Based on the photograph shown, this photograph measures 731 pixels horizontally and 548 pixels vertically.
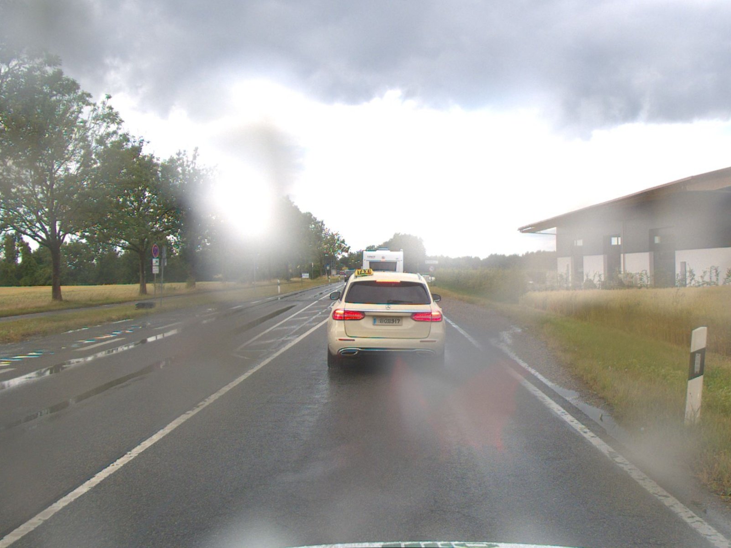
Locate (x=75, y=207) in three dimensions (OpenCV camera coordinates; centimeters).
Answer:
(-1420, -312, 3695)

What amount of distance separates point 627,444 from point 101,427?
5123 mm

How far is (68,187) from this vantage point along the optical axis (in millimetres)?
38017

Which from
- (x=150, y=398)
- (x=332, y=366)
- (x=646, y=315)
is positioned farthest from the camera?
(x=646, y=315)

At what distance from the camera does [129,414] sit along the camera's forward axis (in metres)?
8.09

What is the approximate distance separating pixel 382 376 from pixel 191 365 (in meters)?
3.57

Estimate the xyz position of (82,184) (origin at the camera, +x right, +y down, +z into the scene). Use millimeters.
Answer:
(-15703, -4739, 41830)

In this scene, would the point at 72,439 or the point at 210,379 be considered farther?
the point at 210,379

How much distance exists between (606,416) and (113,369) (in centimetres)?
827

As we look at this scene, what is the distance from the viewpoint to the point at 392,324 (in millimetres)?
10758

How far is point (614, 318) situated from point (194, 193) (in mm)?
37954

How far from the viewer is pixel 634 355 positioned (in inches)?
475

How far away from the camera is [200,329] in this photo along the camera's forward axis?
2084 cm

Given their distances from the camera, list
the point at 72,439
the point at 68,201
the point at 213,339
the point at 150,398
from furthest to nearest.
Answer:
the point at 68,201
the point at 213,339
the point at 150,398
the point at 72,439

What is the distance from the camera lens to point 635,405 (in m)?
7.79

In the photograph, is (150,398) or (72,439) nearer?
(72,439)

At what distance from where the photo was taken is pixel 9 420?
8.18m

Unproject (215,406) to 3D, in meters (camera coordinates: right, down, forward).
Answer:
(-1.67, 1.41, 8.32)

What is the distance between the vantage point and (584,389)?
957 cm

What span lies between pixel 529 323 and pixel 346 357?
485 inches

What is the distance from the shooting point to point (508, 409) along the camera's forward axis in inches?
321

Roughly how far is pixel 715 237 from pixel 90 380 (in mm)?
50857

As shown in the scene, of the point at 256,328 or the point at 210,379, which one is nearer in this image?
the point at 210,379
